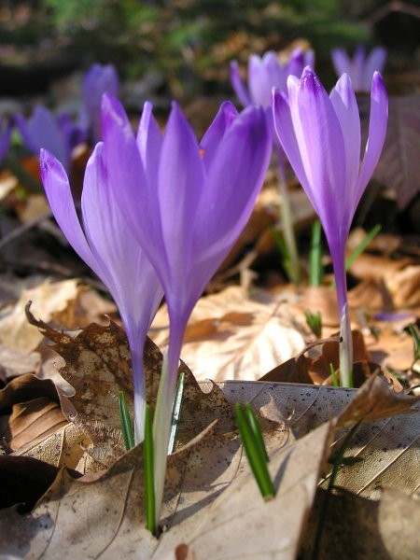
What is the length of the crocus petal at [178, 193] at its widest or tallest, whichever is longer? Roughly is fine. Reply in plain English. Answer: I make the crocus petal at [178, 193] about 4 centimetres.
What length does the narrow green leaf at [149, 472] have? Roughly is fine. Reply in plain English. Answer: Probably 3 centimetres.
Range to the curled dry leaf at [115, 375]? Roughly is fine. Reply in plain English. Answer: I'd estimate 30 centimetres.
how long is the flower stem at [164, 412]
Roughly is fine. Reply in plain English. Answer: 5 centimetres, roughly.
